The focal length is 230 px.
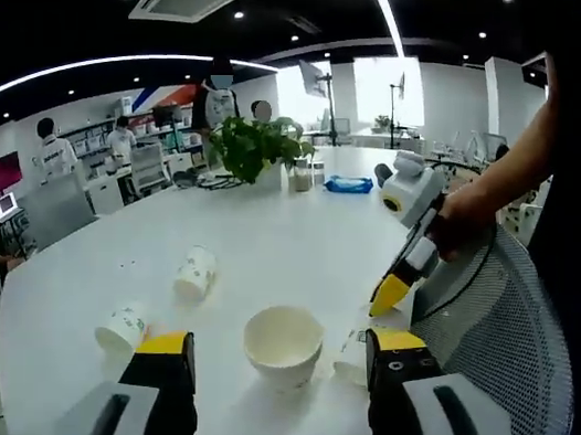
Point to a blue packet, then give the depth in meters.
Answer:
[348, 184], 0.822 meters

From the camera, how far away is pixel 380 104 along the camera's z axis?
4.830m

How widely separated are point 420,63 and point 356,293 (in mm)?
5916

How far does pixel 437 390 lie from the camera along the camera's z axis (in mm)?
45

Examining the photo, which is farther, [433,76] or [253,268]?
[433,76]

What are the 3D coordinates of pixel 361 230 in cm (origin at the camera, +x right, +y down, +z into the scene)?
(17.7, 3.1, 56.2)

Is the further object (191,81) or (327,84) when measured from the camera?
(191,81)

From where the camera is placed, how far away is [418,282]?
363mm

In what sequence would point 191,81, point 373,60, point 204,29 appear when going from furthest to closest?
point 191,81 > point 373,60 > point 204,29

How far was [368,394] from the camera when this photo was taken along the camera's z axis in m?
0.199

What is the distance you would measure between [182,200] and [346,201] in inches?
25.95

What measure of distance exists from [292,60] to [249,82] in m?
1.567

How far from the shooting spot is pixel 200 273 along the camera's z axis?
368 mm

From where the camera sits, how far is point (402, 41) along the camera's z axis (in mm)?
3294

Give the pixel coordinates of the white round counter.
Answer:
(284, 235)

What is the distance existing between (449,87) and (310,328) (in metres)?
5.921

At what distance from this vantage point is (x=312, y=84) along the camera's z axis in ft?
6.440

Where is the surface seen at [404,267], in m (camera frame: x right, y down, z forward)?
(0.126, 0.054, 0.230)

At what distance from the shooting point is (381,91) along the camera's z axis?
15.398 feet

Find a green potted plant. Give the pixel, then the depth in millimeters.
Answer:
(254, 145), 758 millimeters
